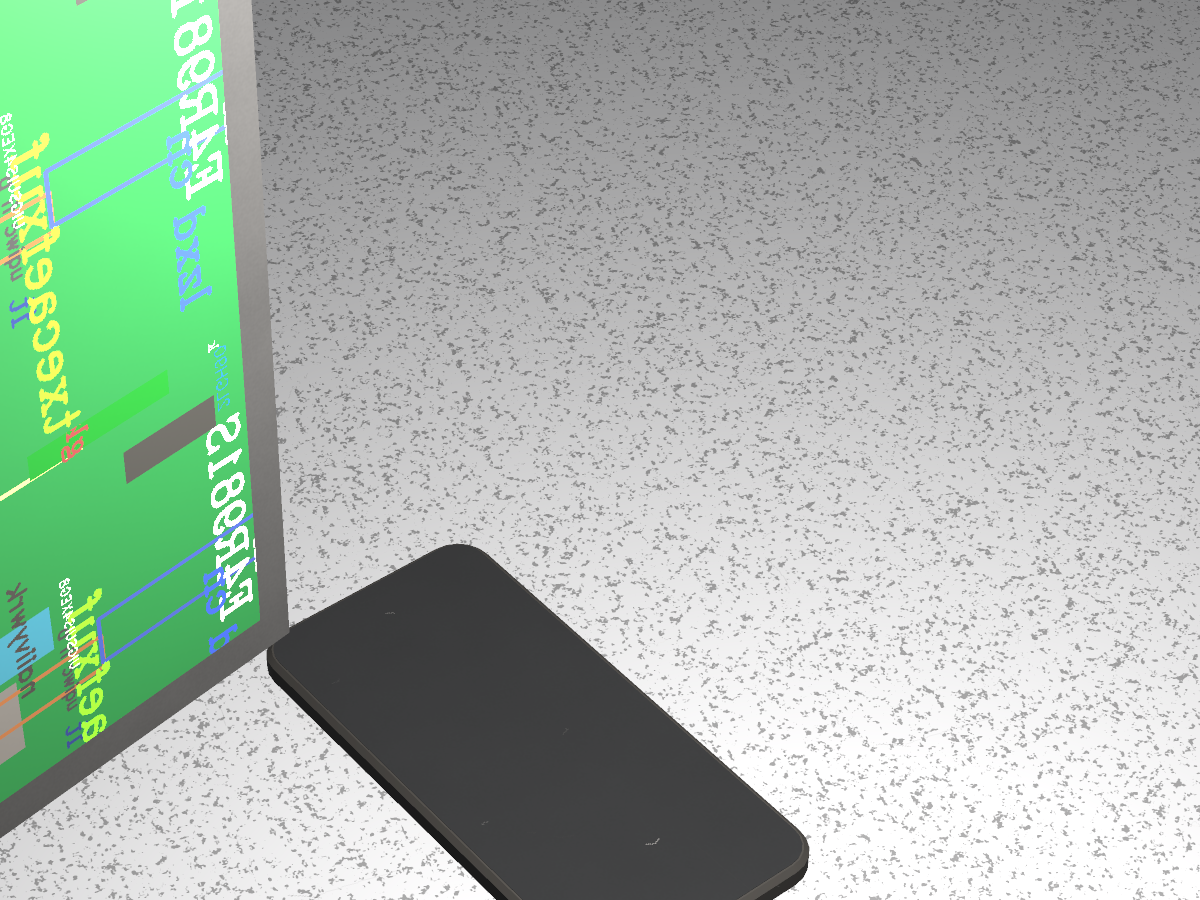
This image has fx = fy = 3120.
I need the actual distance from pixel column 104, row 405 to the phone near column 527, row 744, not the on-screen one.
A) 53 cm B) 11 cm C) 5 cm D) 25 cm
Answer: D) 25 cm
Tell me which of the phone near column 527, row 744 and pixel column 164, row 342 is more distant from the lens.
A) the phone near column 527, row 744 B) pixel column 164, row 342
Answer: A) the phone near column 527, row 744
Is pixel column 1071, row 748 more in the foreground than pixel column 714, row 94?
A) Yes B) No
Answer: A) Yes
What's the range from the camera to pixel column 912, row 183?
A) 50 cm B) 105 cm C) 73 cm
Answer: B) 105 cm
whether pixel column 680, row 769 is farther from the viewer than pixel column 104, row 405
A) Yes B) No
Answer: A) Yes
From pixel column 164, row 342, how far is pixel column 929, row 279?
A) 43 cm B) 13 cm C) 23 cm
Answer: A) 43 cm
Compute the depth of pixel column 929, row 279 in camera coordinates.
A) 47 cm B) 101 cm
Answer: B) 101 cm
